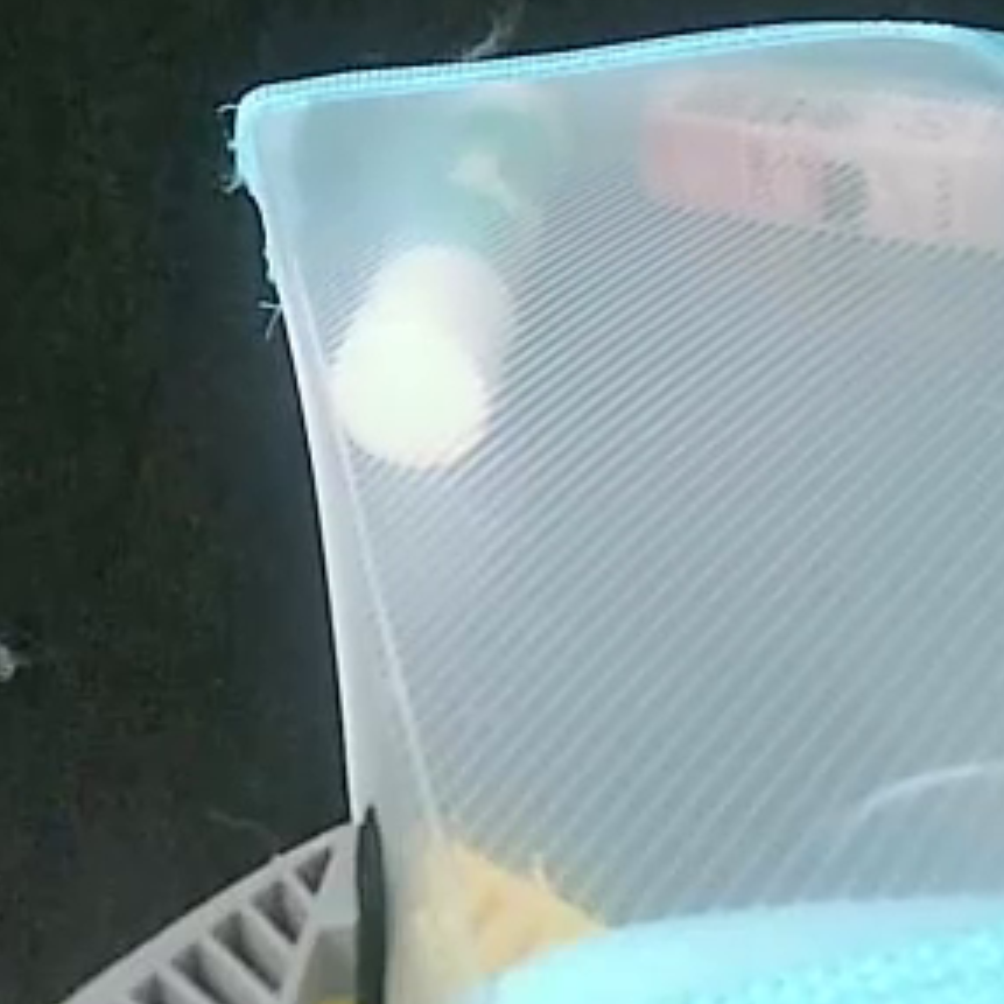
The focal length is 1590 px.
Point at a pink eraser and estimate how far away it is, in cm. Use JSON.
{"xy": [830, 159], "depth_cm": 25.9}
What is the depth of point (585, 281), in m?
0.24
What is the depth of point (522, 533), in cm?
20.2
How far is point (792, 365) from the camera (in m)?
0.23
